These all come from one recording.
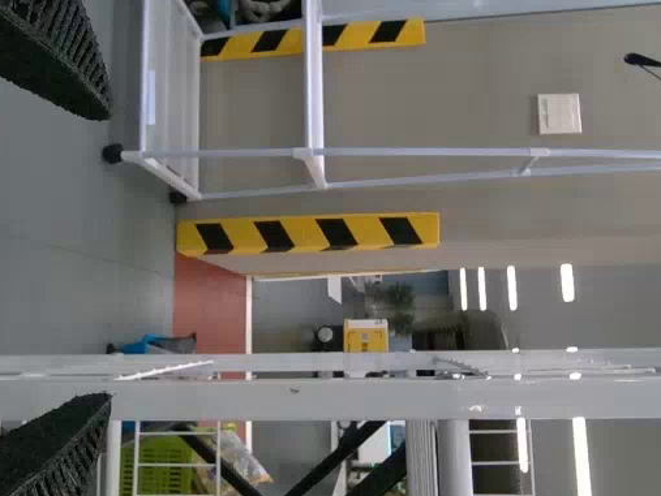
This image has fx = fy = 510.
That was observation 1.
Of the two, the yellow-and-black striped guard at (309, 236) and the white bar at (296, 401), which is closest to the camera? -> white bar
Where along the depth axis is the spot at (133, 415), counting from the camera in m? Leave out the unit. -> 0.22
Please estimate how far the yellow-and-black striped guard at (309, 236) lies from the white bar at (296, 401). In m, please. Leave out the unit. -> 1.33
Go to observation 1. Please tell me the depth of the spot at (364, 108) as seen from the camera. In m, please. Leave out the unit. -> 1.58
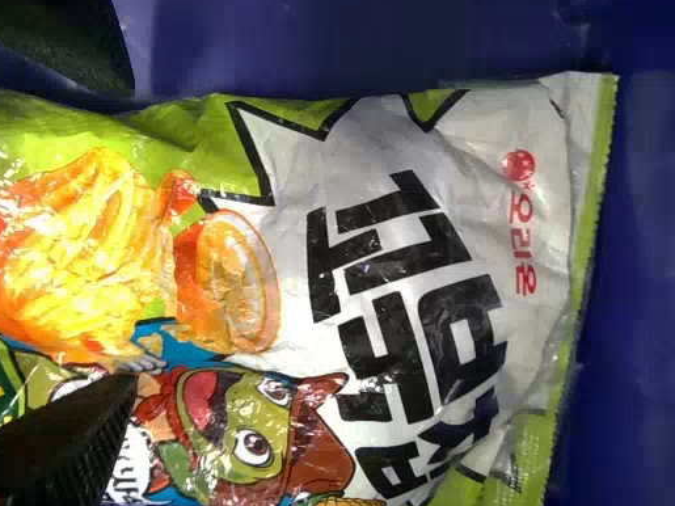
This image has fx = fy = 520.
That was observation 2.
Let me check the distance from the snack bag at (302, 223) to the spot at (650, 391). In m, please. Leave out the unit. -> 0.12
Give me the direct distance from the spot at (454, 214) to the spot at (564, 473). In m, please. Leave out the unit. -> 0.12
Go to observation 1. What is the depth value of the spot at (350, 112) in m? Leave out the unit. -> 1.59
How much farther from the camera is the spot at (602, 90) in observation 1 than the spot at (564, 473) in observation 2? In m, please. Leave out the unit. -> 1.30
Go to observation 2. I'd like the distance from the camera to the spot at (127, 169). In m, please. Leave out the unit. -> 0.16
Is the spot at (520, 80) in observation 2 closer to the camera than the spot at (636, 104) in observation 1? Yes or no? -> yes
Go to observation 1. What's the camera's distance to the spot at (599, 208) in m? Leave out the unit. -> 1.45
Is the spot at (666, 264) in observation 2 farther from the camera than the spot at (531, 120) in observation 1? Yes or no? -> no
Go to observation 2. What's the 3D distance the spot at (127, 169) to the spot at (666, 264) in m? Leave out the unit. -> 0.16
